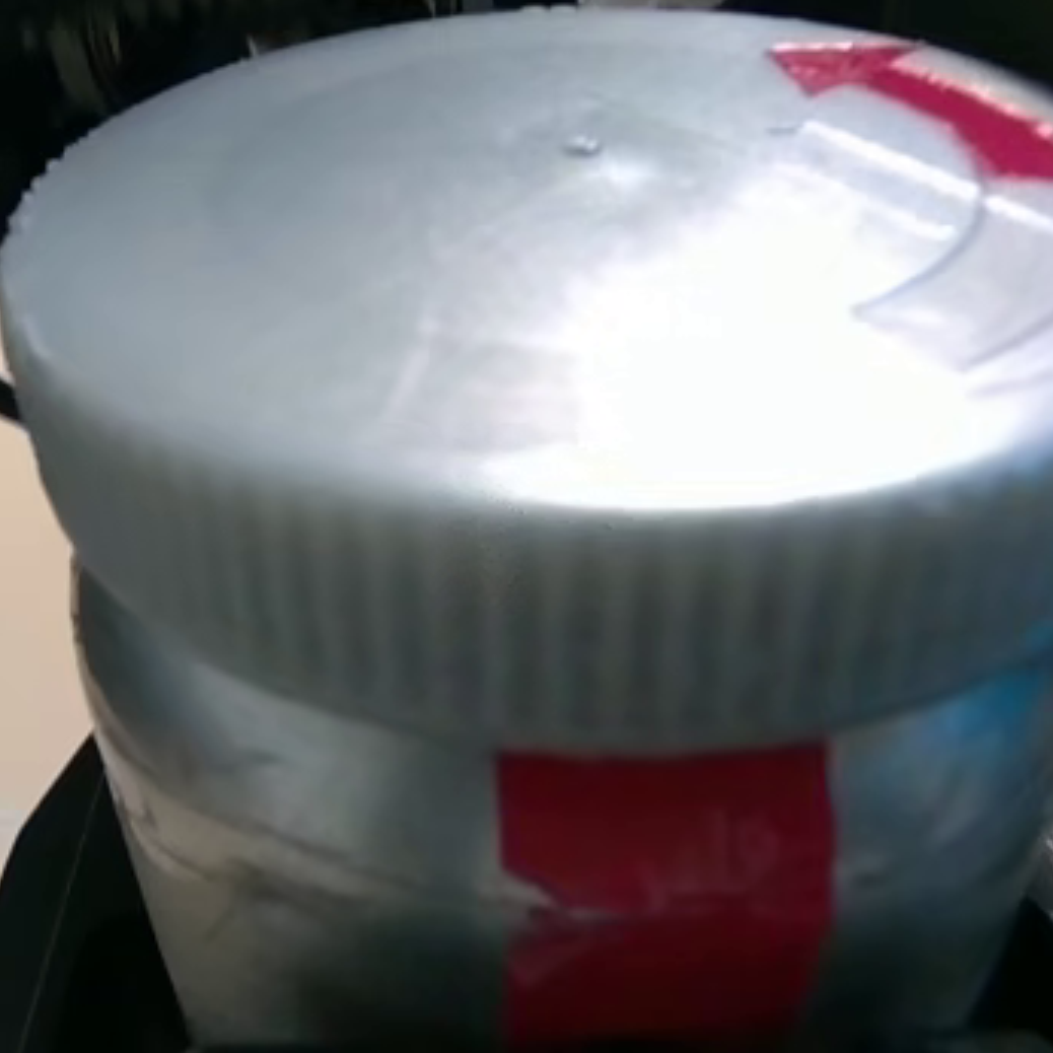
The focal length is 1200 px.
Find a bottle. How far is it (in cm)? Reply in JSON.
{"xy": [594, 841], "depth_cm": 5.8}
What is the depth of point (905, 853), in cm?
6.2
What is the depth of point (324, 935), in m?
0.065
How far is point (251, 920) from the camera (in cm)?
6.7
